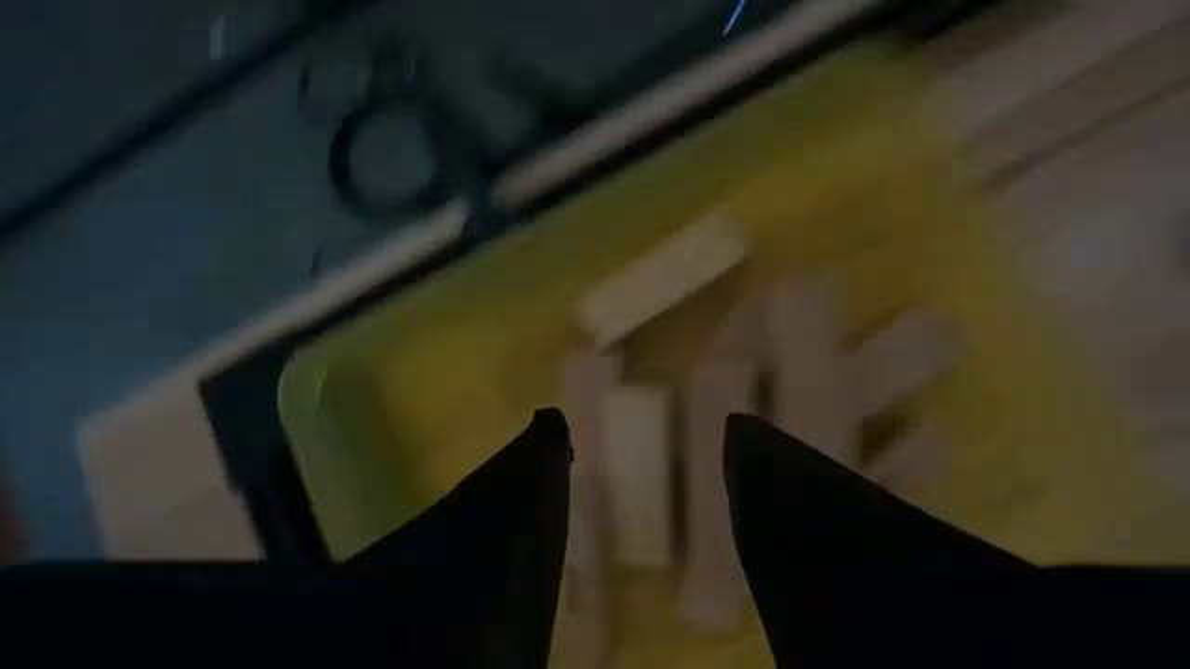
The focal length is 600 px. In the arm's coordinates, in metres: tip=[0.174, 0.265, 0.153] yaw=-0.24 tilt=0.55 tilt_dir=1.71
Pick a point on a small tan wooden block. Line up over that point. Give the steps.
Small tan wooden block: pixel (720, 389)
Spot straight below the gripper: (701, 441)
Offset right in the image ≈ 0.009 m
Offset up in the image ≈ 0.020 m
Image right, in the arm's axes = (cos(yaw), sin(yaw)) = (cos(-0.24), sin(-0.24)) = (0.971, -0.238)
Image up, in the arm's axes = (-sin(yaw), cos(yaw)) = (0.238, 0.971)
Move = offset right × image right + offset up × image up = 0.009 × (0.971, -0.238) + 0.020 × (0.238, 0.971) = (0.013, 0.017) m
New position = tip + move = (0.174, 0.265) + (0.013, 0.017) = (0.187, 0.282) m
Length of the move = √(0.013² + 0.017²) = 0.021 m
Lined up before moving (within 0.02 m)? 0.021 ≥ 0.02, so no
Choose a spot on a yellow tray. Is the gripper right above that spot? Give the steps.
Yellow tray: pixel (415, 389)
Spot straight below the gripper: (701, 441)
Offset right in the image ≈ -0.137 m
Offset up in the image ≈ 0.024 m
Image right, in the arm's axes = (cos(yaw), sin(yaw)) = (cos(-0.24), sin(-0.24)) = (0.971, -0.238)
Image up, in the arm's axes = (-sin(yaw), cos(yaw)) = (0.238, 0.971)
Move = offset right × image right + offset up × image up = -0.137 × (0.971, -0.238) + 0.024 × (0.238, 0.971) = (-0.127, 0.056) m
New position = tip + move = (0.174, 0.265) + (-0.127, 0.056) = (0.047, 0.321) m
Length of the move = √((-0.127)² + 0.056²) = 0.139 m
Lined up (within 0.02 m)? 0.139 ≥ 0.02, so no
